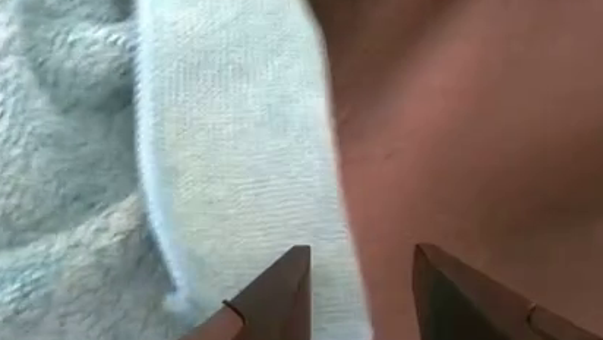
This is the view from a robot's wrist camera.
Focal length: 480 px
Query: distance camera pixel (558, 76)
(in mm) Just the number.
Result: 214
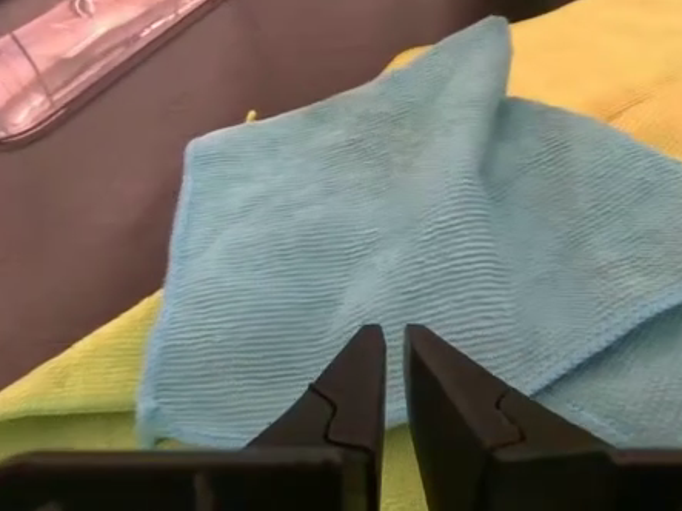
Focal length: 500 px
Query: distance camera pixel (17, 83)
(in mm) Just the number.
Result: 346
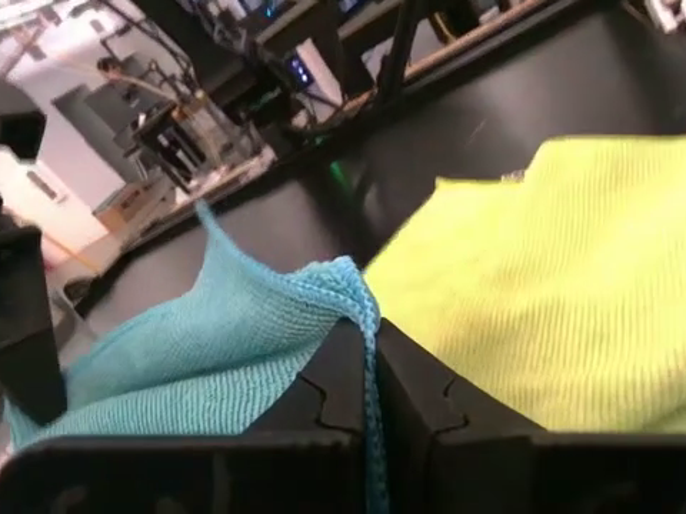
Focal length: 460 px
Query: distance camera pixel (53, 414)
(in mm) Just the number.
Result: 184
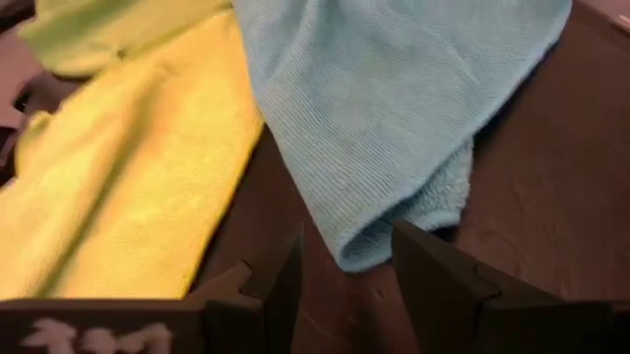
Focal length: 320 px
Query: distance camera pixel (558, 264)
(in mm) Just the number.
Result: 117
